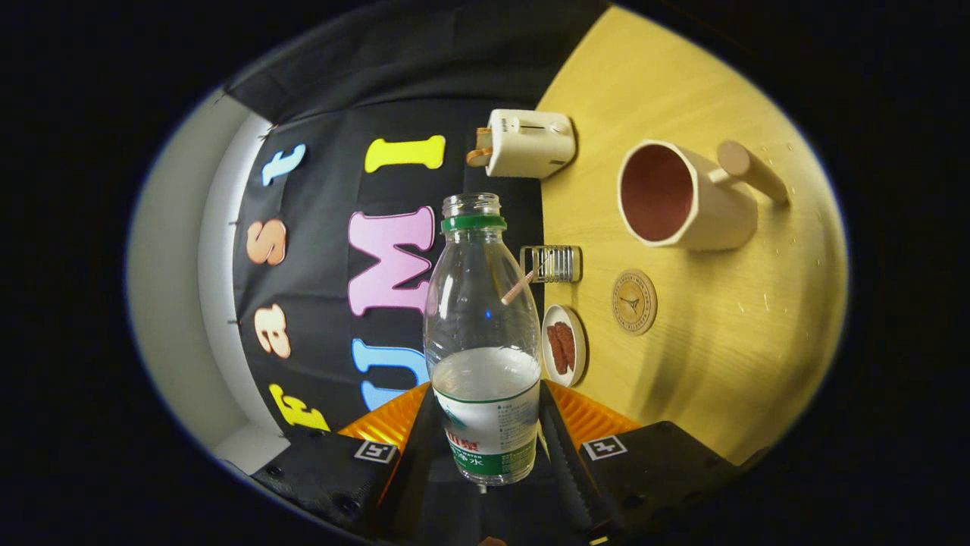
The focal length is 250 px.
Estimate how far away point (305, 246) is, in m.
0.659
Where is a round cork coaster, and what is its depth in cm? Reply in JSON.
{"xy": [634, 293], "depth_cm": 29.1}
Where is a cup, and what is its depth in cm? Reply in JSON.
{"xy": [668, 211], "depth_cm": 15.9}
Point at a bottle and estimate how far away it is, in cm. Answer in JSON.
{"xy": [480, 328], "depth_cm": 10.3}
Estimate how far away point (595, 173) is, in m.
0.385
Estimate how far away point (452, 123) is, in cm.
68.7
